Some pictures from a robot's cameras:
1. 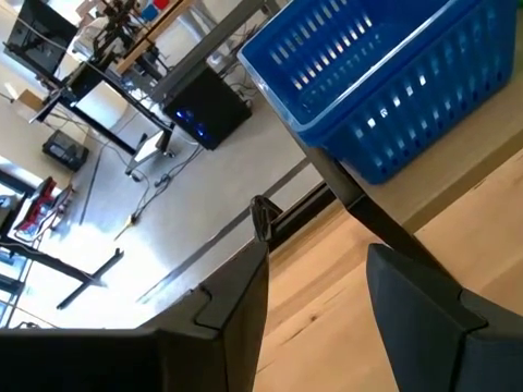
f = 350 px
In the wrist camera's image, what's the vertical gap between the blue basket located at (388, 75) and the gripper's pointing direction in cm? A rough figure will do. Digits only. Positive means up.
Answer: 5
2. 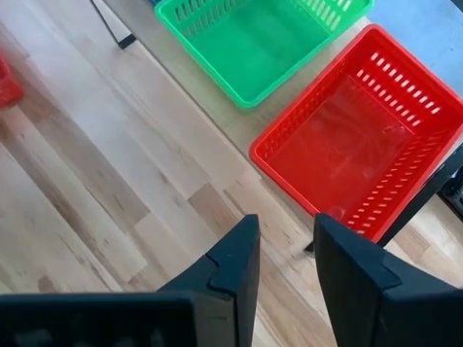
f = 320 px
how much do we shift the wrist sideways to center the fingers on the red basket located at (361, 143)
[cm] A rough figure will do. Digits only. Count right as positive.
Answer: 9
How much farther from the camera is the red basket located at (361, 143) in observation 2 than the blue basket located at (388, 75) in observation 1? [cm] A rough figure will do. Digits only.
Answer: 17
